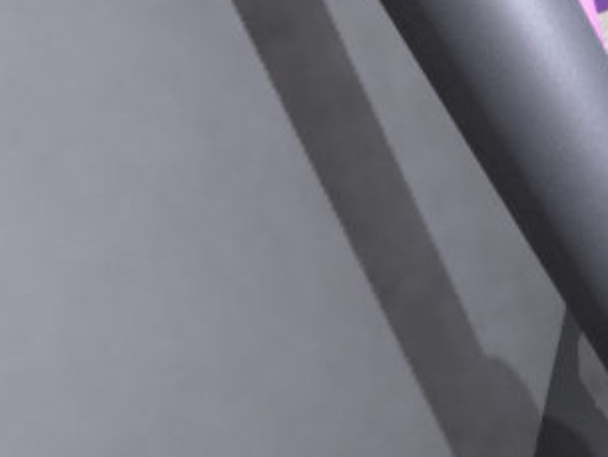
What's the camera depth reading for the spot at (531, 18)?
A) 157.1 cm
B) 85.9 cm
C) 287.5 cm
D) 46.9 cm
D

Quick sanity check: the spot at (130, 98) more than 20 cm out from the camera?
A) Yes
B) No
A

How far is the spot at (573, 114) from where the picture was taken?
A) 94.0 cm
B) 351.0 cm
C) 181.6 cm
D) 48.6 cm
D

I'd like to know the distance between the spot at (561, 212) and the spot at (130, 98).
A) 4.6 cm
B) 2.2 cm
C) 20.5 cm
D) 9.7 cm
C

